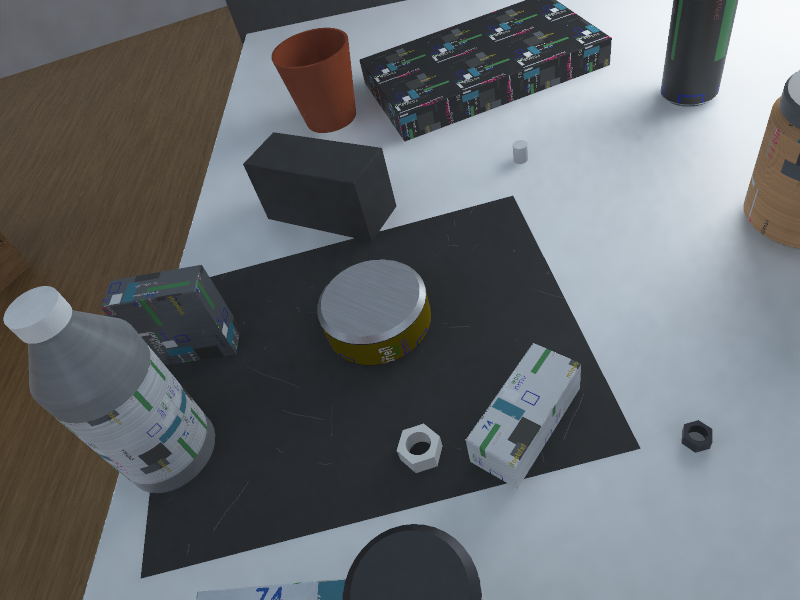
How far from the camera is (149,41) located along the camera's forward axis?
326.0 centimetres

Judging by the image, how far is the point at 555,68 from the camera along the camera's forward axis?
25.69 inches

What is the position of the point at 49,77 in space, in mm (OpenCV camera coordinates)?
(-1830, -1162, 3197)

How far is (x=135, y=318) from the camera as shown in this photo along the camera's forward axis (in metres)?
0.460

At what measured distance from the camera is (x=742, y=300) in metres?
0.442

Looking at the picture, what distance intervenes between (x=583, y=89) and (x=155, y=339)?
19.51 inches

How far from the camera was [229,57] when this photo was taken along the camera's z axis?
294.5cm

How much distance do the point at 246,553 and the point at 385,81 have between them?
503 millimetres

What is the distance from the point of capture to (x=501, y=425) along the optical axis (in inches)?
14.87

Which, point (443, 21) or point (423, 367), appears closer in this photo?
point (423, 367)

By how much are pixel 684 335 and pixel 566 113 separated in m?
0.296

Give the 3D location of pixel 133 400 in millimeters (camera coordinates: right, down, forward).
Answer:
(-158, 60, 364)

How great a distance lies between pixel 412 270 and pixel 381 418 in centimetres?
11.7

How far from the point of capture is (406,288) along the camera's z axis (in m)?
0.463

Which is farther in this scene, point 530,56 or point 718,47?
point 530,56

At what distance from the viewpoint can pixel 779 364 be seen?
0.404m

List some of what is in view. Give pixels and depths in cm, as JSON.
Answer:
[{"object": "cup", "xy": [319, 81], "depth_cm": 63.6}, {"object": "box", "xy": [322, 184], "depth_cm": 52.7}]

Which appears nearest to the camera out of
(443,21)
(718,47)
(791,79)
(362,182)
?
(791,79)
